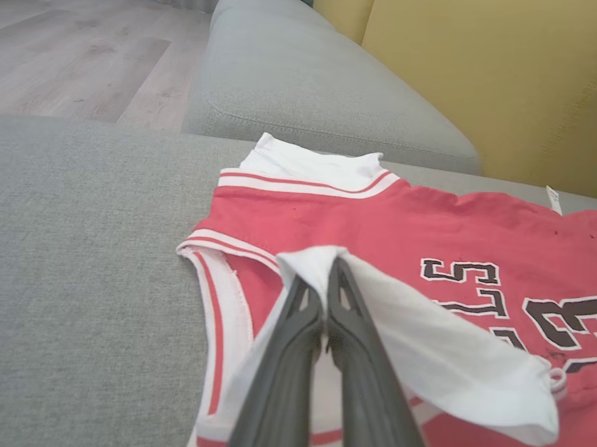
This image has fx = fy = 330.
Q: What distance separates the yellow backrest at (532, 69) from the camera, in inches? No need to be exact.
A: 24 in.
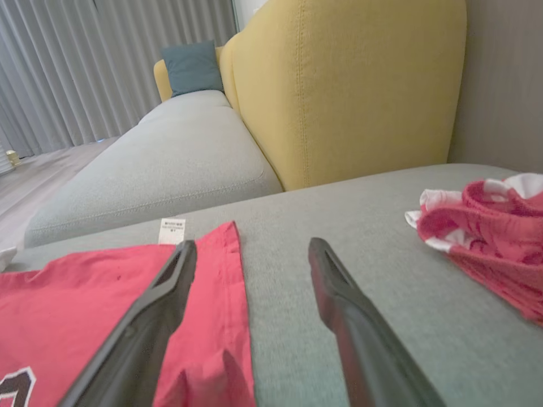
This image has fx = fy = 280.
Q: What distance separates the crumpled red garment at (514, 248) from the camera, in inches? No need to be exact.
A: 7 in.
